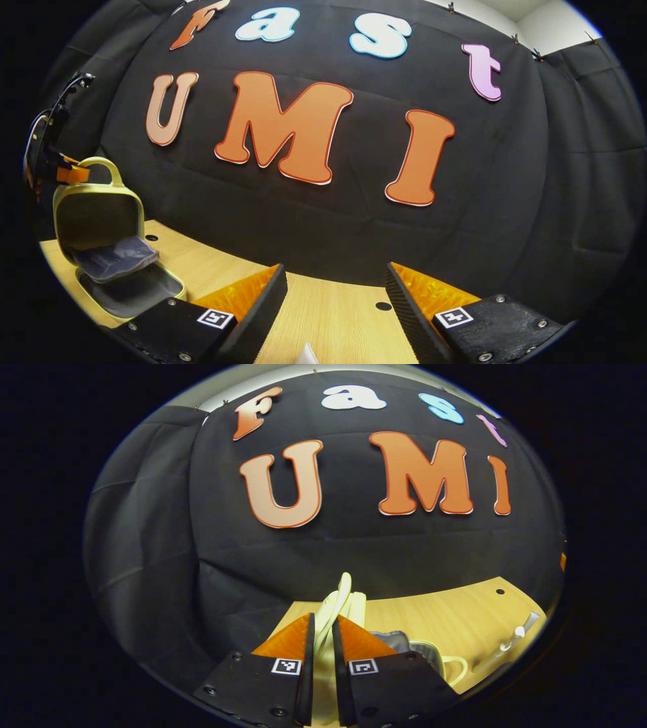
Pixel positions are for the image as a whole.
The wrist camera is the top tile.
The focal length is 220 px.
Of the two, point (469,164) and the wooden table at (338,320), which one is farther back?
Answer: Probably point (469,164).
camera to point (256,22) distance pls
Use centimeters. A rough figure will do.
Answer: About 54 centimeters.
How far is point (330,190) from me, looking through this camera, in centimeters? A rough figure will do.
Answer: Somewhere near 58 centimeters.
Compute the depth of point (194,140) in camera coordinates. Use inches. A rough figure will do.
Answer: Roughly 23 inches from the viewpoint.
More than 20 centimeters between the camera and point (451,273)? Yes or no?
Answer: yes
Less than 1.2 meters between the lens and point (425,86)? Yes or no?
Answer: yes
